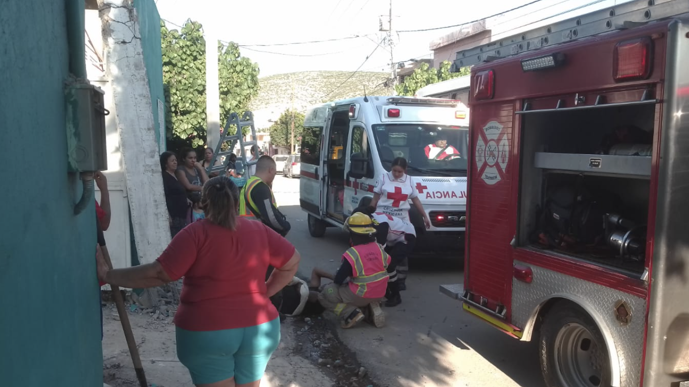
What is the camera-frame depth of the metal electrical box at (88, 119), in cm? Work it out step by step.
Opposite edges: (84, 82), (88, 172)
True size across the line of sight ≈ 37.2 cm
Size in the image = sqrt((88 - 84)^2 + (172 - 82)^2) = 90 px
Focal length ≈ 670 px
Depth = focal length * true size / size in the image = 670 * 37.2 / 90 = 276.9 cm
